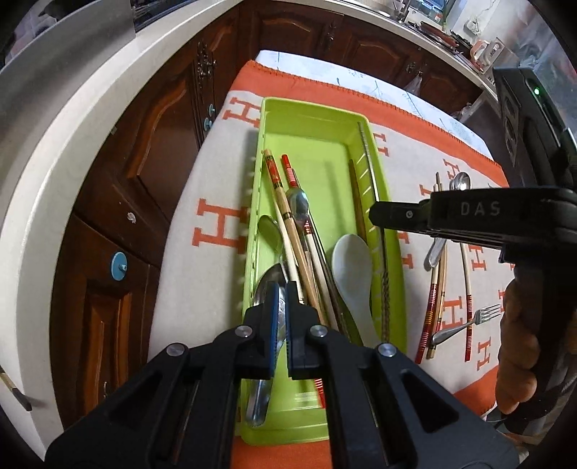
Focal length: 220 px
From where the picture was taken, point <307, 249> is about 7.2 inches away.
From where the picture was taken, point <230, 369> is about 2.4 inches away.
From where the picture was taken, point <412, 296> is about 7.7 inches away.
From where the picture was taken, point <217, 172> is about 8.1 inches away.
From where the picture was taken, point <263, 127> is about 7.2 inches away.
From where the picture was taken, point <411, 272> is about 8.1 inches away.
